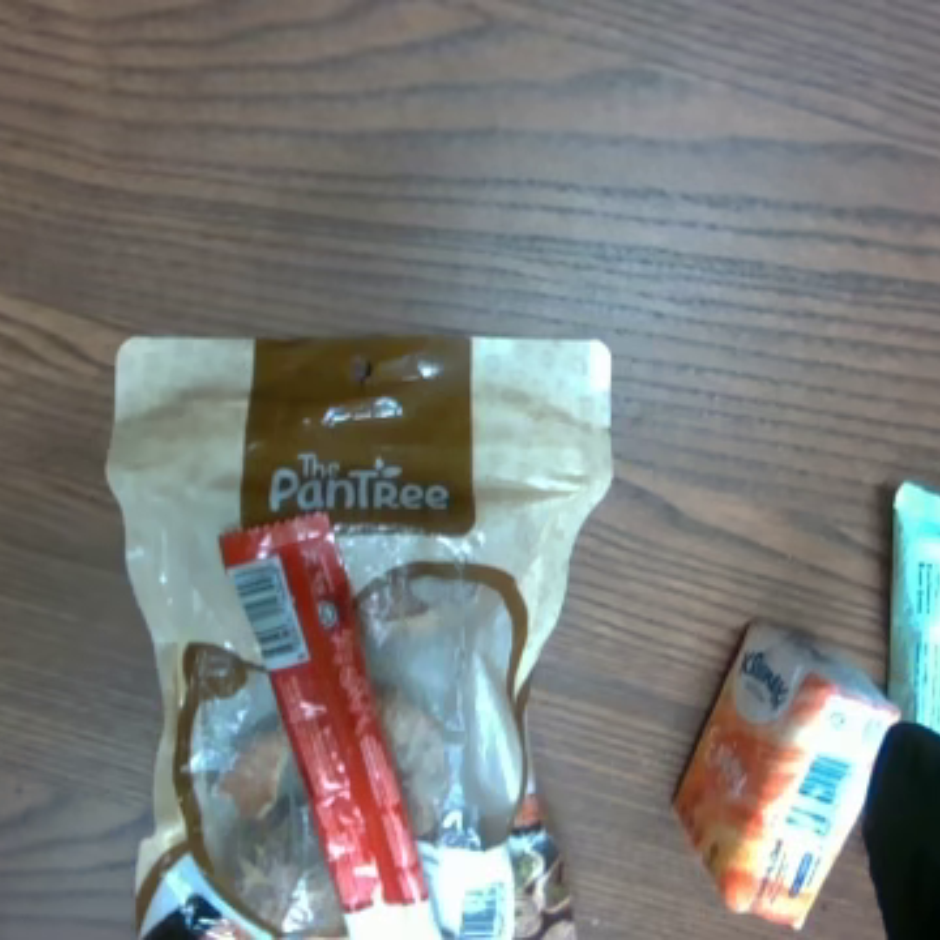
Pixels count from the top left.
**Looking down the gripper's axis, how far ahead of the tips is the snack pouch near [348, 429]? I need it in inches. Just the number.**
6.6

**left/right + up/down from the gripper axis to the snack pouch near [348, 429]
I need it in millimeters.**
left by 17 / down by 31

